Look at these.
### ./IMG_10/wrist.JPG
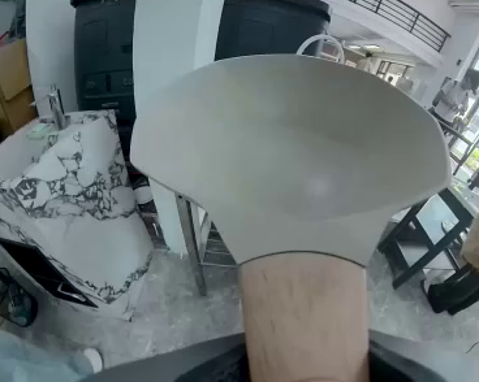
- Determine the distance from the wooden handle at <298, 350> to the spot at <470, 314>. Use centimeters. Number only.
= 213.9
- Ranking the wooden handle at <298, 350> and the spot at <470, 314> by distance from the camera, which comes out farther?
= spot at <470, 314>
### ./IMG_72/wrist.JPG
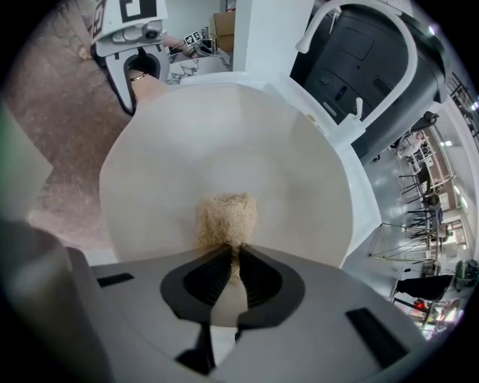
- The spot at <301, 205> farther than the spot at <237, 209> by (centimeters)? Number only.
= 10.2
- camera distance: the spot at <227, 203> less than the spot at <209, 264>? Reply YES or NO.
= NO
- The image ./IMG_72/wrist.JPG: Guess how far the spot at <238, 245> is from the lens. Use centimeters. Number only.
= 10.4
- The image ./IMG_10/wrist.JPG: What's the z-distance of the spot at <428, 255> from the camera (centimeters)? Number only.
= 74.9
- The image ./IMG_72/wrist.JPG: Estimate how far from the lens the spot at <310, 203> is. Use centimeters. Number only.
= 21.2
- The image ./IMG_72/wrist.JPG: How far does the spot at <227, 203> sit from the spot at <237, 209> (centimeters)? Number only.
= 1.3
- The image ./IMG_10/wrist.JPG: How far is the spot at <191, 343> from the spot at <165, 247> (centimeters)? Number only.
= 58.4
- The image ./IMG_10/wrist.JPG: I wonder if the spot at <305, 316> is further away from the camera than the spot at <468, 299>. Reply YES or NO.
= NO
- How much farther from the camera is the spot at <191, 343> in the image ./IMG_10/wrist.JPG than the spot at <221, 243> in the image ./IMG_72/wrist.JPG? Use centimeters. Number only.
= 68.1
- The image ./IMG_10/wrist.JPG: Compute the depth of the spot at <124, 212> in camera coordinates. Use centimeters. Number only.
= 88.3
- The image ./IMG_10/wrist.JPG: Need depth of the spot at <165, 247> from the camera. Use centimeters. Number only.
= 120.3
